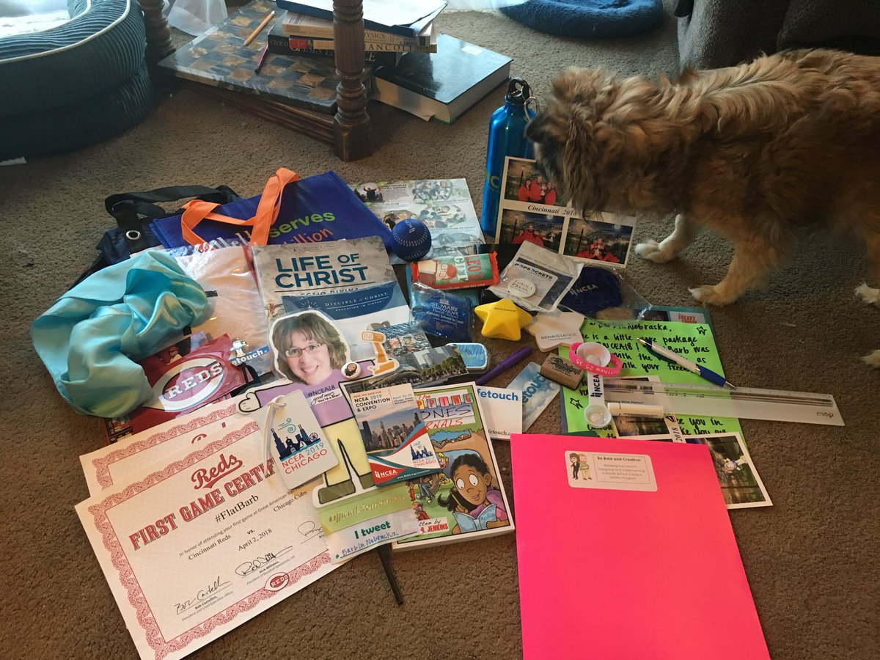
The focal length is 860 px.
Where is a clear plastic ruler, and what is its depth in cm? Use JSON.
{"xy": [727, 401], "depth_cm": 108.0}
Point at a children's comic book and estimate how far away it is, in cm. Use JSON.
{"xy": [459, 472], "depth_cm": 98.8}
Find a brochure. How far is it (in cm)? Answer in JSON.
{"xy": [320, 269], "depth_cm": 118.4}
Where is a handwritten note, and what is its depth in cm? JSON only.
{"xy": [651, 364], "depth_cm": 110.9}
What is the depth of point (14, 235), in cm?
124.2
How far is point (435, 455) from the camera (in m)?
0.995
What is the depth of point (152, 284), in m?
1.080
